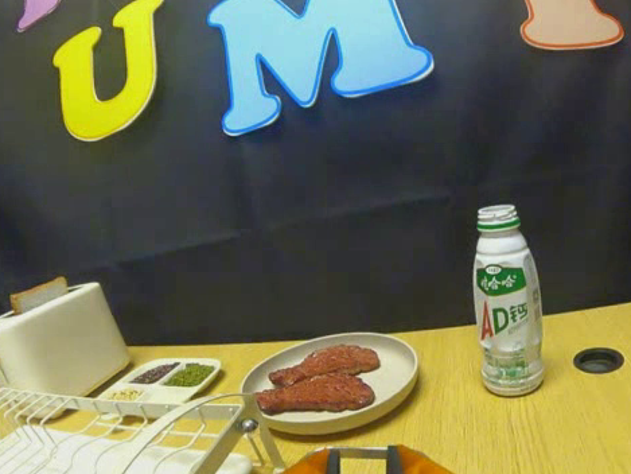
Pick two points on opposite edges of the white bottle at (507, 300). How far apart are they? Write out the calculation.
Actual size: about 5.7 cm
Opposite edges: (474, 304), (540, 297)
Apparent size = sqrt((540 - 474)^2 + (304 - 297)^2) = 66 px
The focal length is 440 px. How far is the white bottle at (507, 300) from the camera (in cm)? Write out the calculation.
Distance = focal length * actual size / apparent size = 440 * 5.7 / 66 = 38.0 cm
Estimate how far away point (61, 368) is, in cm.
49.5
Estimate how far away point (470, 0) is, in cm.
46.2
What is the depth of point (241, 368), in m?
0.578
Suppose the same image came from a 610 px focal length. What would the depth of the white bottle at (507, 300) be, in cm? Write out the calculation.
Distance = focal length * actual size / apparent size = 610 * 5.7 / 66 = 52.7 cm
